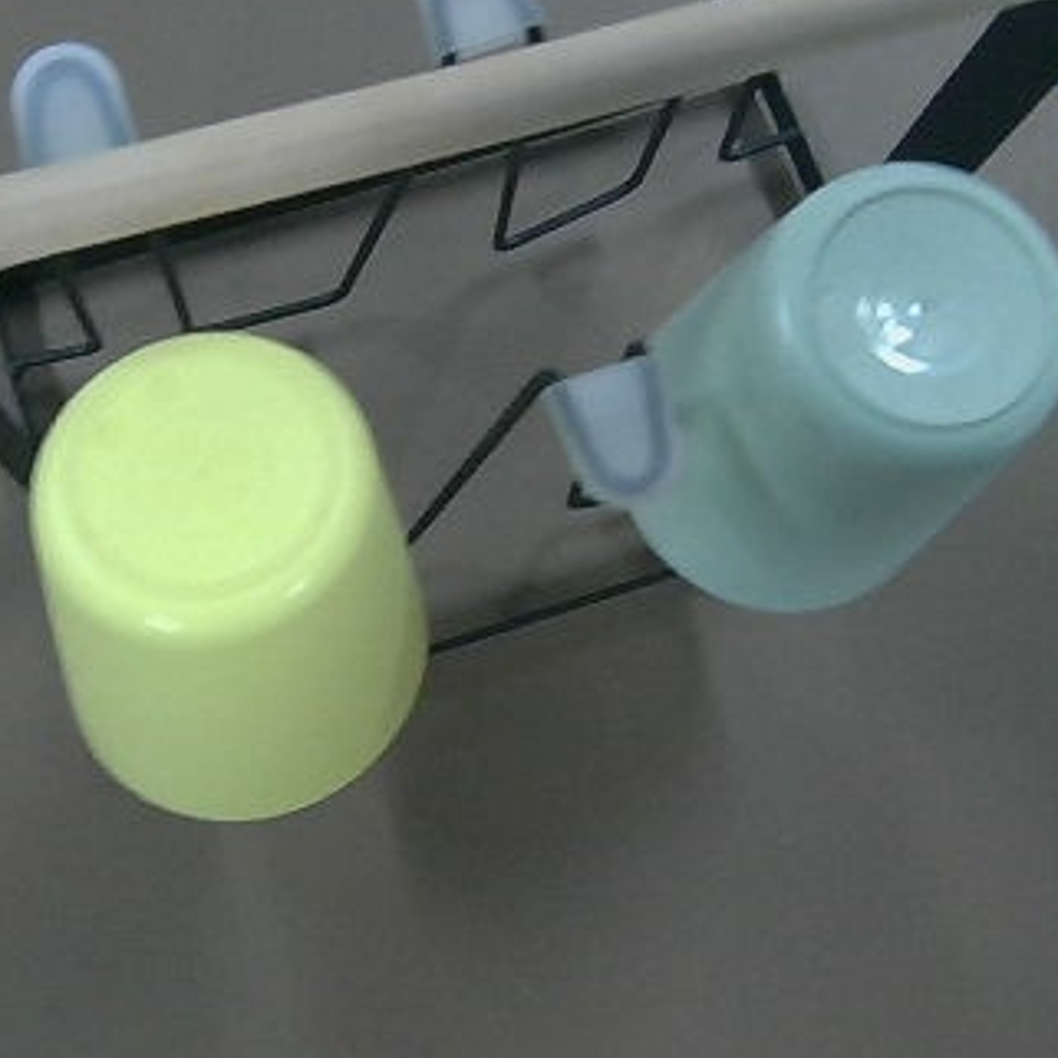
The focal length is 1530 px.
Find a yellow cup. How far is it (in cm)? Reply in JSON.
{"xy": [229, 585], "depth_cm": 24.7}
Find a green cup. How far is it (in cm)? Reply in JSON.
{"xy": [855, 433], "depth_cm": 25.9}
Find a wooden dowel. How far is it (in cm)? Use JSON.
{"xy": [476, 87], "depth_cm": 24.5}
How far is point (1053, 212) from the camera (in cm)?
44.3
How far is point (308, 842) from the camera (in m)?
0.401
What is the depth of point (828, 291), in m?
0.259
